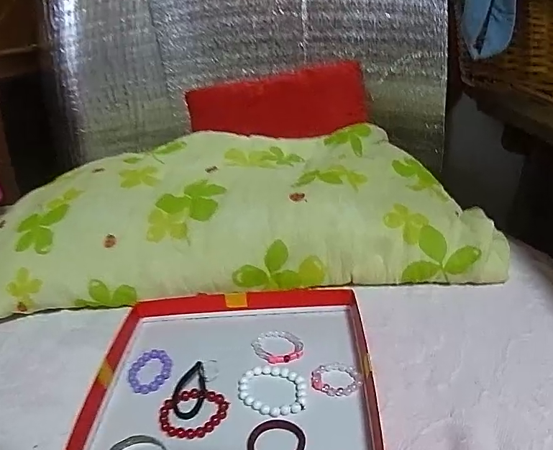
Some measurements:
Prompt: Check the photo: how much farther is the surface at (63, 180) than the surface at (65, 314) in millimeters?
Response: 150 mm

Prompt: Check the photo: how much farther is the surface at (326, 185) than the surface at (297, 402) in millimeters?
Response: 225 mm

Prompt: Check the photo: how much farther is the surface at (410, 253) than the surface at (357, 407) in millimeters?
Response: 180 mm

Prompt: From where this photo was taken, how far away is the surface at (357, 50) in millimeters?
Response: 998 mm

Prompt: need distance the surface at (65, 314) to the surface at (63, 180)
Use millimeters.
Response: 268 mm

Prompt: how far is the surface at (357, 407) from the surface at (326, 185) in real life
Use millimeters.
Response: 316 mm

